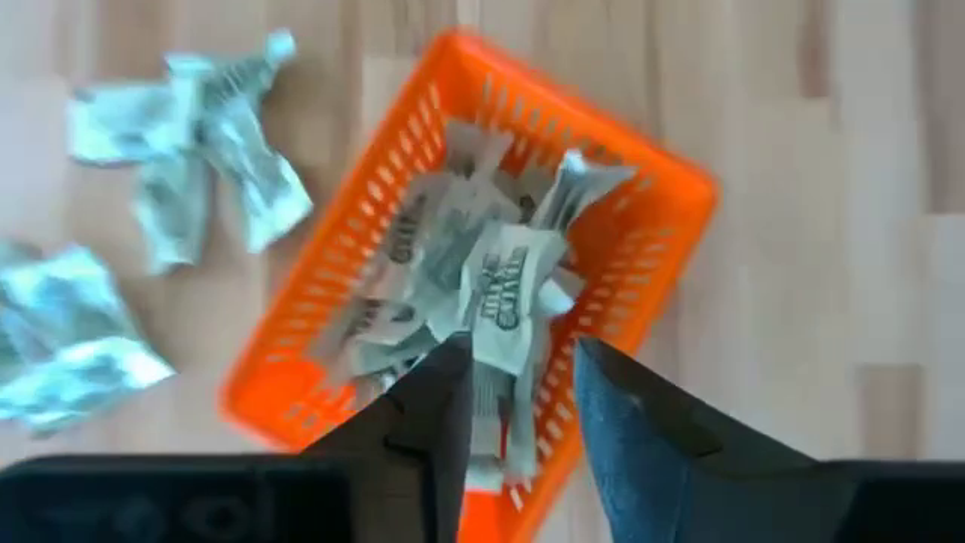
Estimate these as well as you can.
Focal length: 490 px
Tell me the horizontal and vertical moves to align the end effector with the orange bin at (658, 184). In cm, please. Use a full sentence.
The sideways and vertical offset from the gripper's axis to the orange bin at (658, 184) is 5.4 cm right and 2.5 cm up.
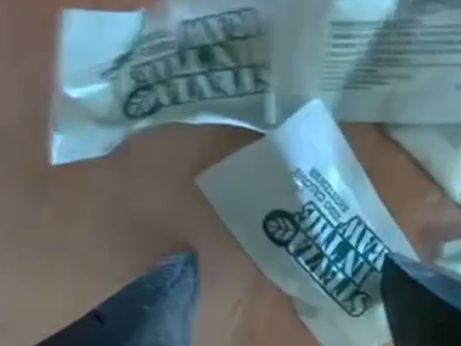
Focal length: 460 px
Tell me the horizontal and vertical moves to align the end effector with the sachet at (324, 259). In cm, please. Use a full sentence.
The sideways and vertical offset from the gripper's axis to the sachet at (324, 259) is 0.7 cm right and 0.4 cm up.
